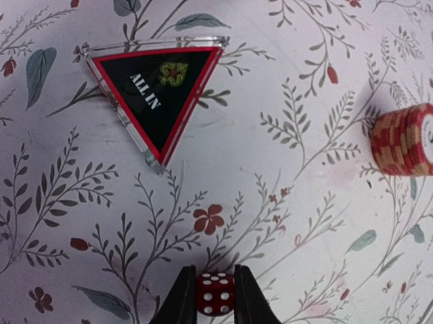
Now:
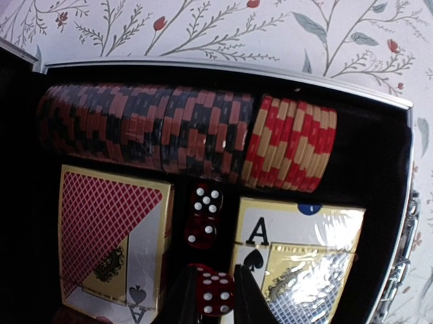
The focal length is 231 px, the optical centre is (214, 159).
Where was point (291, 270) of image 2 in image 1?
out of view
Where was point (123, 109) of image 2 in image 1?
out of view
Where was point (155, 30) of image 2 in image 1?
out of view
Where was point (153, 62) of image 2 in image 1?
out of view
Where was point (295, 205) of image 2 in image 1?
out of view
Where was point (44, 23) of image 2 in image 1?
out of view
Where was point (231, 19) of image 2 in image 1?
out of view
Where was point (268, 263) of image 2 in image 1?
out of view
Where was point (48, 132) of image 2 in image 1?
out of view
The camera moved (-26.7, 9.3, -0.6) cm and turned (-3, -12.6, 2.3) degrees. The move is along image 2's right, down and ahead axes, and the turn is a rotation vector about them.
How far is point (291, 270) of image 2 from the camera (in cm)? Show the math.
In image 1: out of view, so can't triangulate
Depth ≈ 9.9 cm
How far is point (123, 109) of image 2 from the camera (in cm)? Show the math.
In image 1: out of view, so can't triangulate
Depth ≈ 8.5 cm
